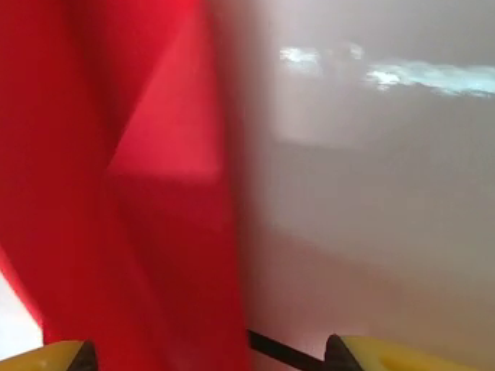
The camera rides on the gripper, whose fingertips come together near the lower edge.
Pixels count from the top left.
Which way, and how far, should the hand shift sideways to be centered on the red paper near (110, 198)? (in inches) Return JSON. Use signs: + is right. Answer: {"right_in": -0.9}
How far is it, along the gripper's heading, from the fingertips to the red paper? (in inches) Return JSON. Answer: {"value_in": 1.6}
